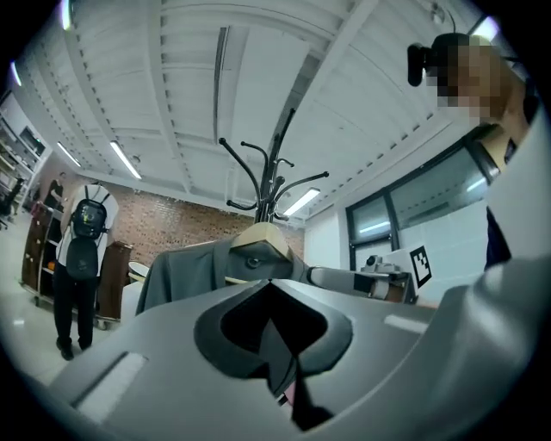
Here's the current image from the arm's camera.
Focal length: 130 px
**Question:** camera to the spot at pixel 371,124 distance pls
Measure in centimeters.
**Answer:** ~123 cm.

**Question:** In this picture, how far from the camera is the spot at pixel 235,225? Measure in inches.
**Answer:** ~128 in.

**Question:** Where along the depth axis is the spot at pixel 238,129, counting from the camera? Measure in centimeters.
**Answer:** ~131 cm.

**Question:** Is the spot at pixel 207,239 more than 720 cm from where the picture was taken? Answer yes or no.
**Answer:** No.

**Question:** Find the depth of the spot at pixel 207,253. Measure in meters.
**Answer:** ~0.24 m.

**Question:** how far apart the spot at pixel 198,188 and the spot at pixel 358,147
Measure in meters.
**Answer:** ~3.69 m.

